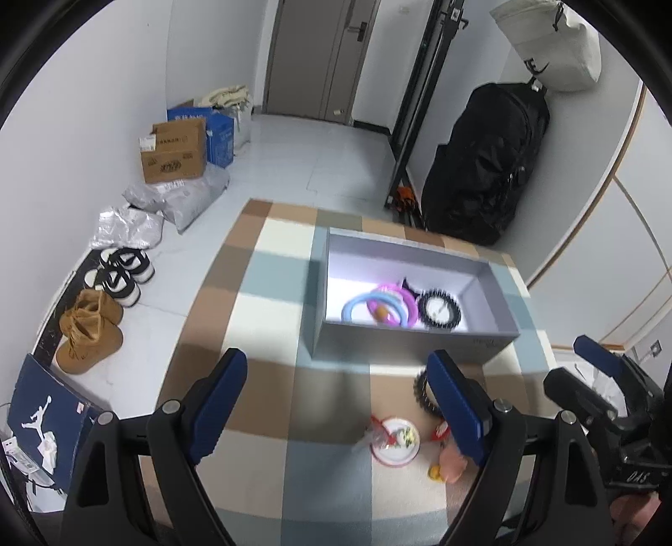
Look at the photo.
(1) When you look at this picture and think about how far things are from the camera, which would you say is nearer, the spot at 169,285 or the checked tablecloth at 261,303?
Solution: From the camera's viewpoint, the closer of the spot at 169,285 and the checked tablecloth at 261,303 is the checked tablecloth at 261,303.
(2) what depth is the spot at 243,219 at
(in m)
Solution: From where the picture was taken, the spot at 243,219 is about 0.306 metres away.
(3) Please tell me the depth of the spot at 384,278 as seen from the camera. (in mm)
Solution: The spot at 384,278 has a depth from the camera of 268 millimetres.
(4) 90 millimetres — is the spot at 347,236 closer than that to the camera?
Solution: No.
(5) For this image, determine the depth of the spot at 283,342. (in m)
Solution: The camera is separated from the spot at 283,342 by 0.214 metres.
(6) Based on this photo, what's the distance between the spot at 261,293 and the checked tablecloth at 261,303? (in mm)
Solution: The spot at 261,293 and the checked tablecloth at 261,303 are 11 millimetres apart.
